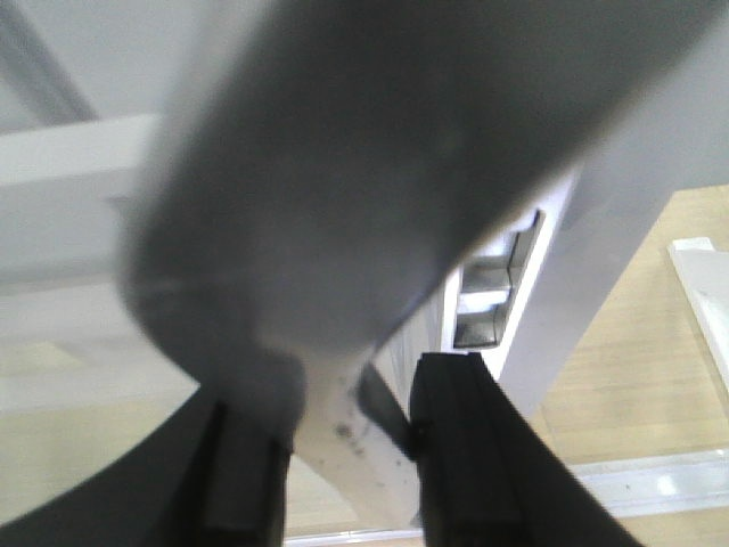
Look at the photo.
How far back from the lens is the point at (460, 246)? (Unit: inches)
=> 2.5 in
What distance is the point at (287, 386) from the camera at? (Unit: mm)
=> 76 mm
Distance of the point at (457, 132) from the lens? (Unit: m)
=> 0.054 m
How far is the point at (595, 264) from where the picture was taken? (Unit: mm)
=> 150 mm
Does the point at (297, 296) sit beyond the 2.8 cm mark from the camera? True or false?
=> true
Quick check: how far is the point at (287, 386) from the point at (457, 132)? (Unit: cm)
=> 4.1 cm
